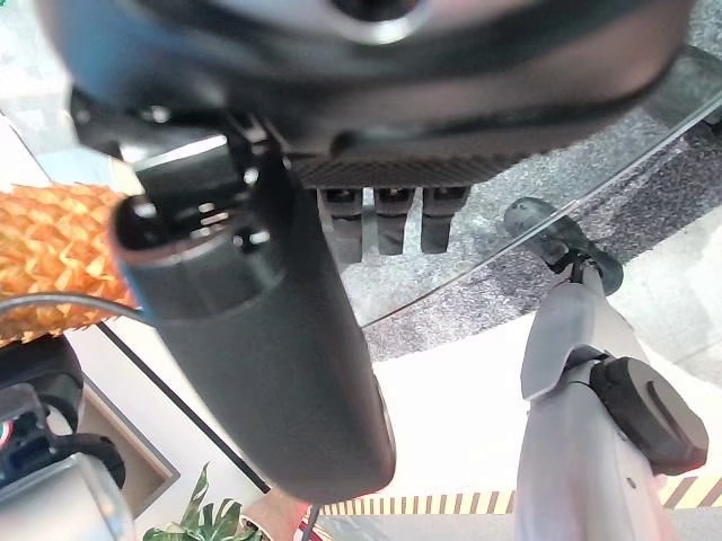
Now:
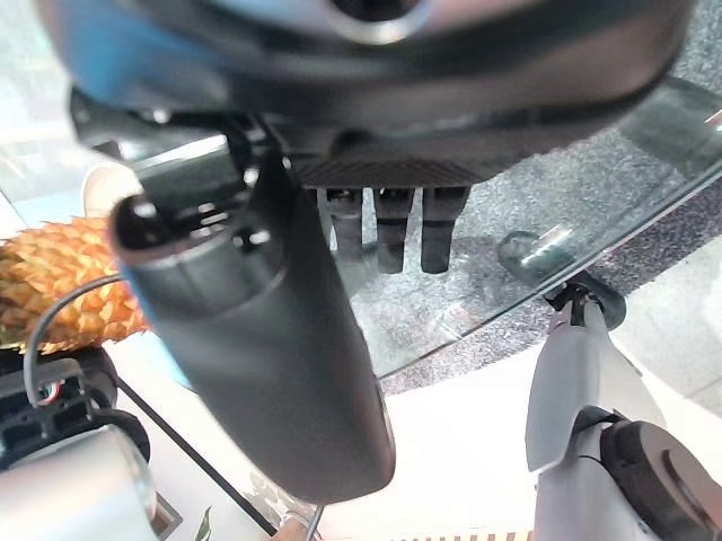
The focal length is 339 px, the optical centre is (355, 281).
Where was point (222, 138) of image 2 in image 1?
on the gripper
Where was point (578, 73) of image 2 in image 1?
on the gripper
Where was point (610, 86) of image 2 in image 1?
on the gripper
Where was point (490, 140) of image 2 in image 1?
on the gripper
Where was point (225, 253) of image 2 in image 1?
on the gripper
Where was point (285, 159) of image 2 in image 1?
on the gripper
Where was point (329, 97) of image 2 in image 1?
on the gripper
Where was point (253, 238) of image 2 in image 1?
on the gripper
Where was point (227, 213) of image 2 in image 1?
on the gripper
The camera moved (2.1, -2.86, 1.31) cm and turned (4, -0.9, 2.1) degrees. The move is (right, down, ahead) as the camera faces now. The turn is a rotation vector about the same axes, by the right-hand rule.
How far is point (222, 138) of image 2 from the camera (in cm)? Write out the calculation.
Same point in image 1: it moves with the camera, so can't triangulate
Estimated depth ~ 5.5 cm
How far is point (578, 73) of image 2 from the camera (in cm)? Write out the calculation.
Same point in image 1: it moves with the camera, so can't triangulate
Estimated depth ~ 4.3 cm
